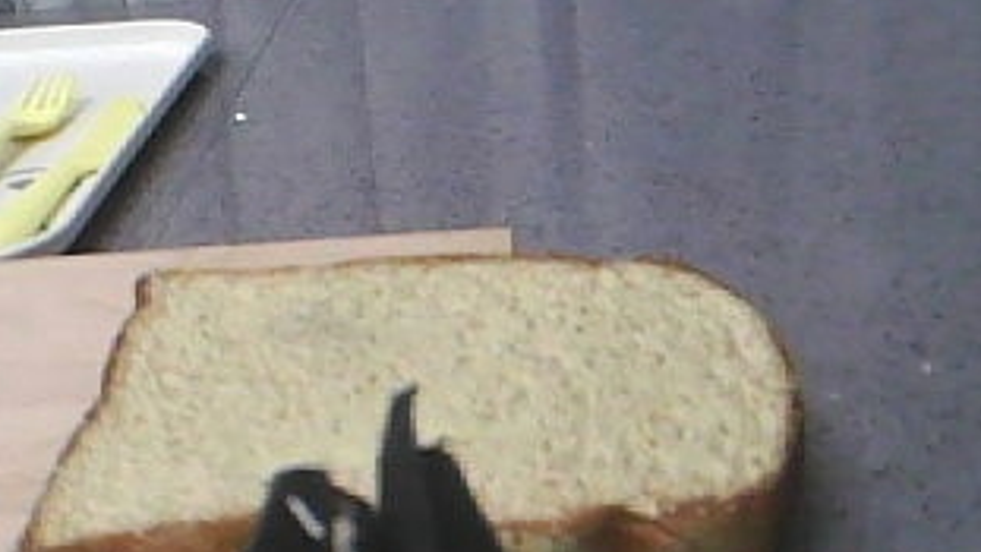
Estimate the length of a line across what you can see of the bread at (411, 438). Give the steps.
Physical size ≈ 13.9 cm
Endpoints: (62, 460), (799, 414)
Apparent size = √((799 − 62)² + (460 − 414)²) = 738 px
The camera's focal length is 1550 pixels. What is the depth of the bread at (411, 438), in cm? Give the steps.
Distance = focal length × physical size / apparent size = 1550 × 13.9 / 738 = 29.2 cm
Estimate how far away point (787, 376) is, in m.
0.303
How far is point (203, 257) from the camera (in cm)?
42.6
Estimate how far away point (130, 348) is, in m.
0.340
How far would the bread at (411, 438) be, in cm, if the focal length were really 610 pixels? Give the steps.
Distance = focal length × physical size / apparent size = 610 × 13.9 / 738 = 11.5 cm
